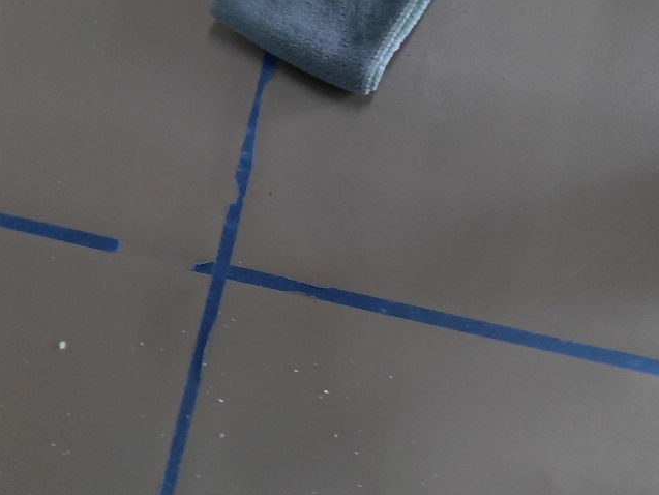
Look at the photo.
1. Estimate how far from the lens the surface at x=34, y=32 is. (in cm) Answer in JSON.
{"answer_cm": 32.8}
2. Can you measure the surface at x=268, y=78 to the surface at x=230, y=392 (cm)? Answer in JSON.
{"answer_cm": 21.3}
3. Estimate how far the surface at x=409, y=256 lies from the surface at x=30, y=342 in the physical scene. (in cm) Answer in JSON.
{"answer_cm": 26.4}
4. Please tell me the depth of the surface at x=409, y=256 as seen from the camera. (in cm) Answer in JSON.
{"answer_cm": 31.7}
5. the camera and the surface at x=356, y=457 more than 53 cm apart? Answer in JSON.
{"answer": false}
6. Can you tell how far the surface at x=30, y=342 is from the camera (cm)? Answer in JSON.
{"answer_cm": 32.7}
7. How far away does the surface at x=230, y=392 sit from the point where this was shot (cm)? Answer in JSON.
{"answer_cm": 32.2}
8. distance camera the surface at x=268, y=78
(in cm) Answer in JSON.
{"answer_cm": 32.1}
